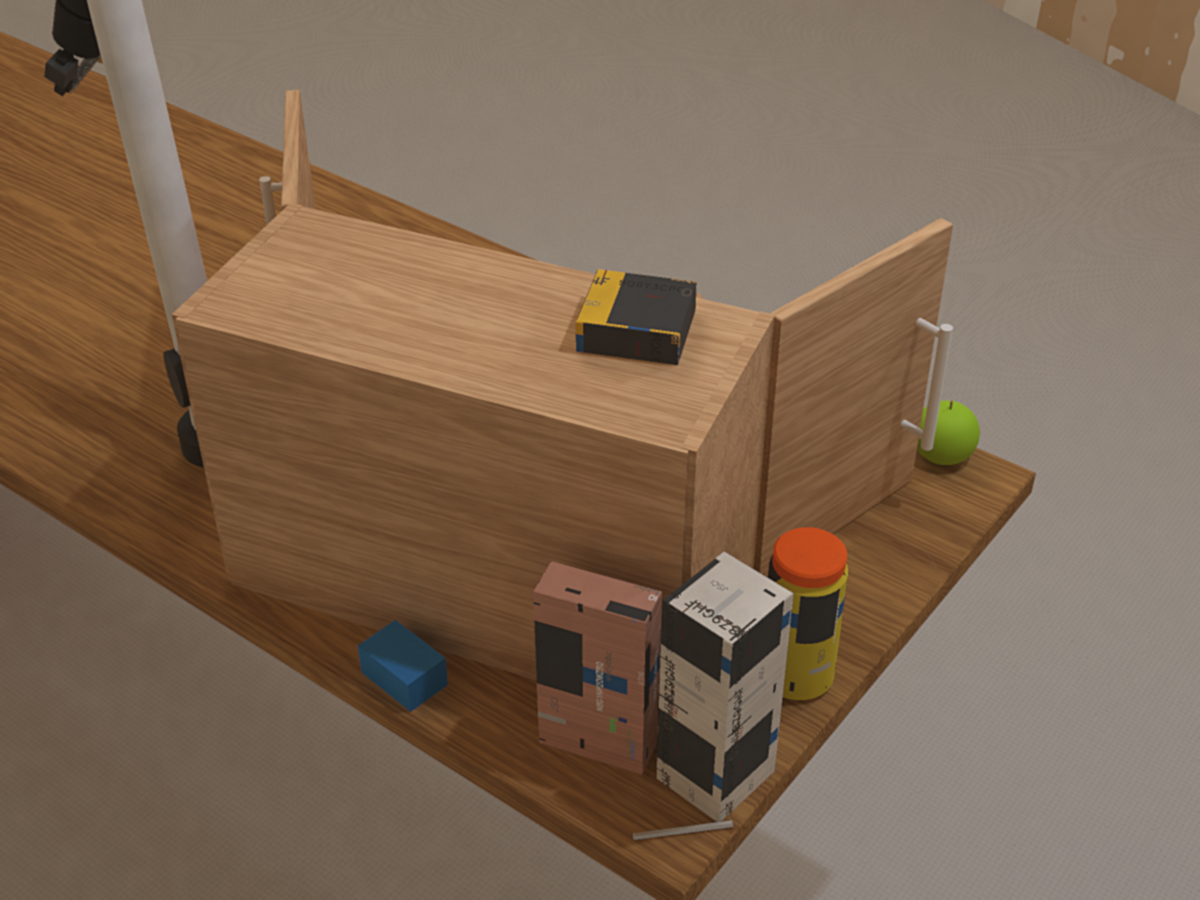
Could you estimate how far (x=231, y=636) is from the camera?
101.09 inches

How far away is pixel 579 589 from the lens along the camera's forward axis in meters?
1.221

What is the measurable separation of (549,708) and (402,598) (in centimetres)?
17.8

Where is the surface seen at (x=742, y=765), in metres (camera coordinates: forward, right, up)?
(1.255, 0.111, -0.246)

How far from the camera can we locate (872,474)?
4.993 feet

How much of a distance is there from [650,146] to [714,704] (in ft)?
8.925

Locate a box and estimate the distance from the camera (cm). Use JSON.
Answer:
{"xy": [721, 684], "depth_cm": 117.4}

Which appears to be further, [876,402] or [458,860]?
[458,860]

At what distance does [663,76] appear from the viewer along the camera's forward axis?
13.219ft

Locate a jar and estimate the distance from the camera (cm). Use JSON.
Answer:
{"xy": [813, 606], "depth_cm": 129.1}

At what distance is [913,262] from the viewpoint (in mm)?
1380

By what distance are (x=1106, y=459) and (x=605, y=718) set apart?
1.861 metres

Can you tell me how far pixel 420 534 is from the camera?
133.1cm

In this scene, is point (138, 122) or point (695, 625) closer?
point (695, 625)

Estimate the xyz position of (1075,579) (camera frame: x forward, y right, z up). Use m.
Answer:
(2.662, 0.787, -0.214)

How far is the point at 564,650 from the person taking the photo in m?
1.250

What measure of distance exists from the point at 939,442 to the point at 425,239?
54.6 cm

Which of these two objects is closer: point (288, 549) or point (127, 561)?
point (288, 549)

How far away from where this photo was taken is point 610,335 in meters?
1.234
